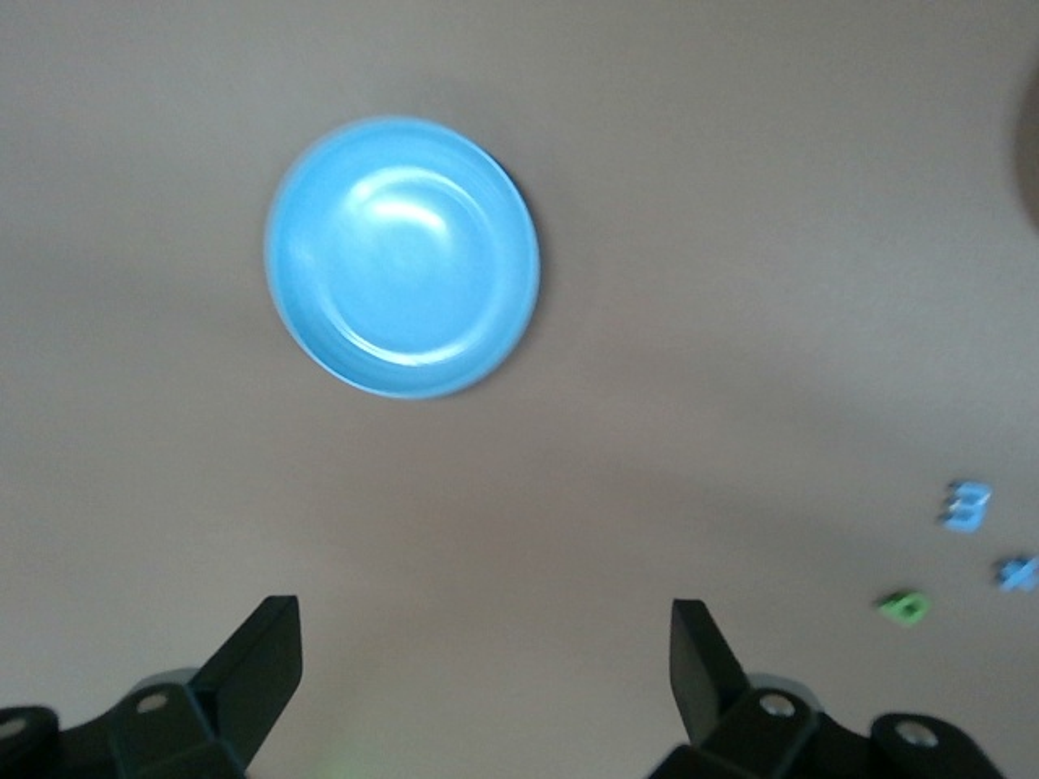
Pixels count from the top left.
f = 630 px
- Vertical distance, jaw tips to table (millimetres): 343
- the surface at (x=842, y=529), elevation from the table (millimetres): 0
